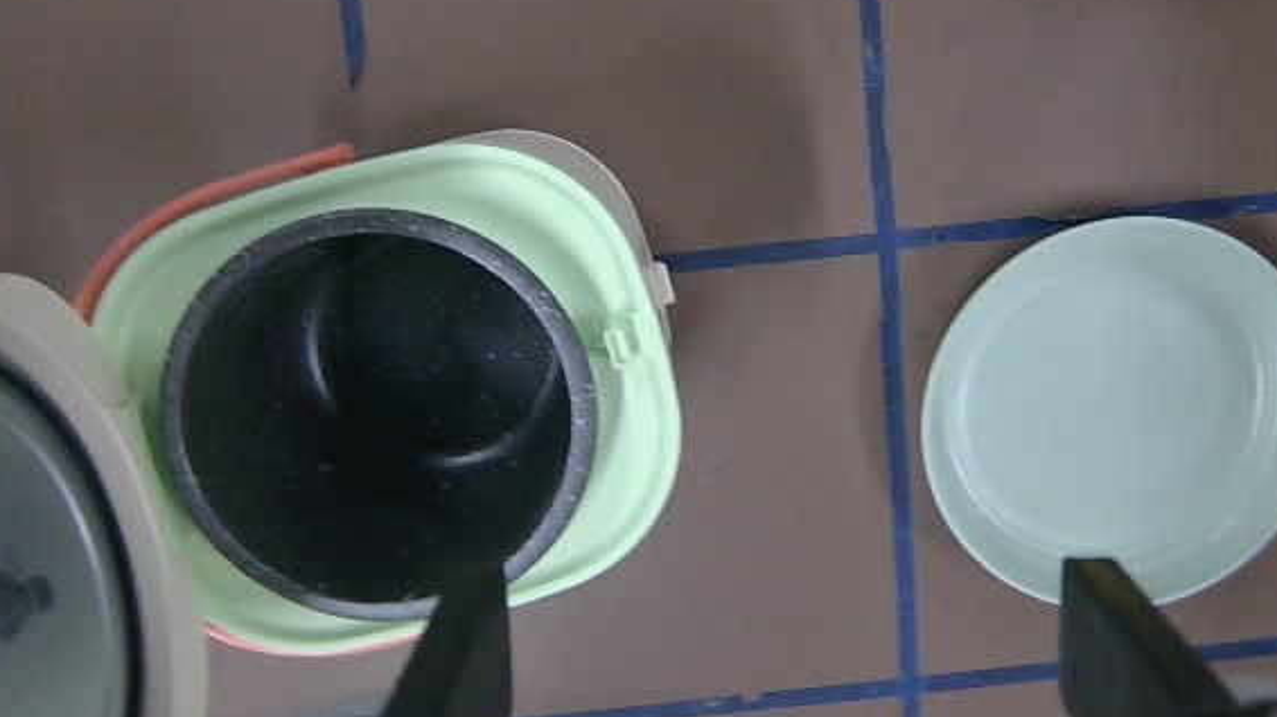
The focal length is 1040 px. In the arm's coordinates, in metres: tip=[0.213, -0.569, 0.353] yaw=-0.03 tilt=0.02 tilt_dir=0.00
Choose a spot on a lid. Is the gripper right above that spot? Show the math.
Lid: pixel (89, 623)
Spot straight below the gripper: (711, 270)
Gap right in the picture ≈ -0.189 m
Gap up in the picture ≈ -0.069 m
Picture right, in the arm's axes = (cos(yaw), sin(yaw)) = (cos(-0.03), sin(-0.03)) = (1.000, -0.030)
Picture up, in the arm's axes = (-sin(yaw), cos(yaw)) = (0.030, 1.000)
Move = gap right * picture right + gap up * picture up = -0.189 * (1.000, -0.030) + (-0.069) * (0.030, 1.000) = (-0.191, -0.063) m
Target = tip + move = (0.213, -0.569) + (-0.191, -0.063) = (0.022, -0.632) m
Length of the move = sqrt((-0.191)^2 + (-0.063)^2) = 0.201 m
Lined up (within 0.02 m)? 0.201 >= 0.02, so no
